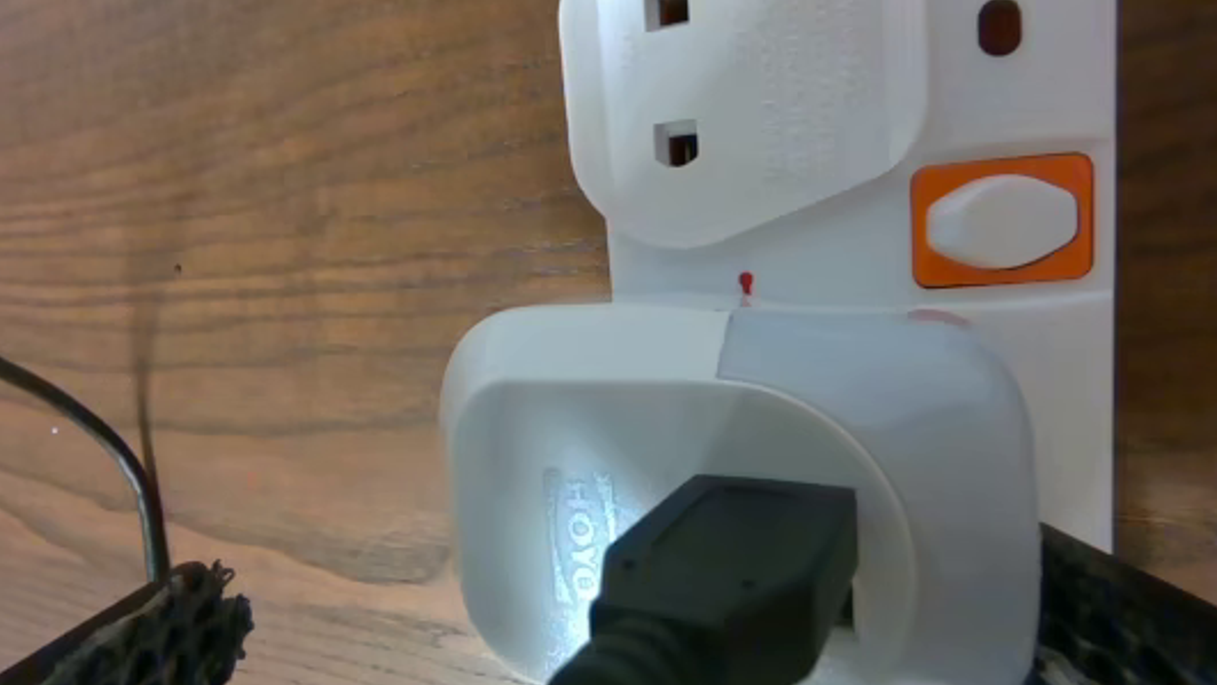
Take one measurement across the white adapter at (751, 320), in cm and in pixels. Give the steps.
True span ≈ 7.7 cm
Opposite edges: (496, 318), (1111, 324)
Span in the image = √((1111 − 496)² + (324 − 318)²) = 615 px
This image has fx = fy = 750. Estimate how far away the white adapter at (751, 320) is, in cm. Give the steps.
Depth = focal length × true span / span in the image = 750 × 7.7 / 615 = 9.4 cm
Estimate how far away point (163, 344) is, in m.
0.198
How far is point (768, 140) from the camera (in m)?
0.097
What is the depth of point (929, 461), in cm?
6.9
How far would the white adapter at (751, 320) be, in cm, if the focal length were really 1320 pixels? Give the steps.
Depth = focal length × true span / span in the image = 1320 × 7.7 / 615 = 16.5 cm
